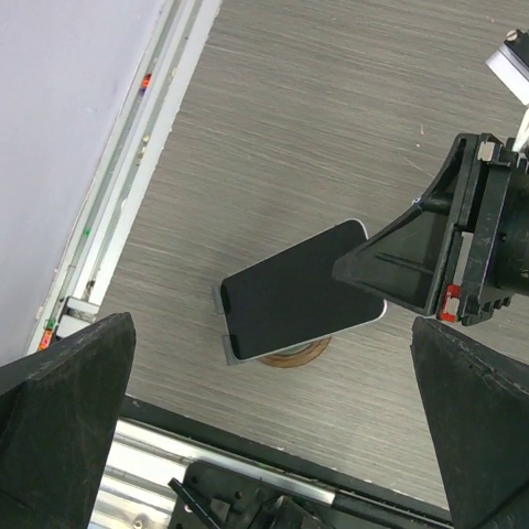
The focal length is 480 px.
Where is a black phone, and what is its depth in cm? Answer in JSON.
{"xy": [288, 305], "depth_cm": 35.4}
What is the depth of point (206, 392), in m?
0.436
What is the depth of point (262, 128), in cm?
48.1
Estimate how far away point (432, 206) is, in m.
0.251
